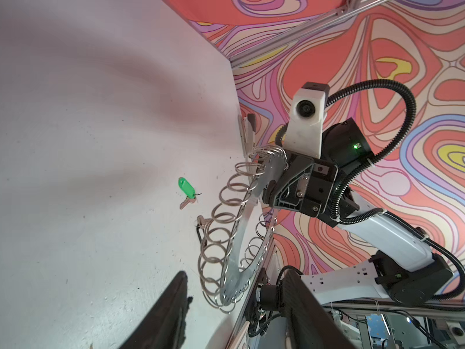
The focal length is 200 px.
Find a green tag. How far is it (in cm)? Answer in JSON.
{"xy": [185, 185], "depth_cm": 38.3}
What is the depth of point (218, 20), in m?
0.591
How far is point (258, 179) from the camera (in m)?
0.197
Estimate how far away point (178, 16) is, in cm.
47.7
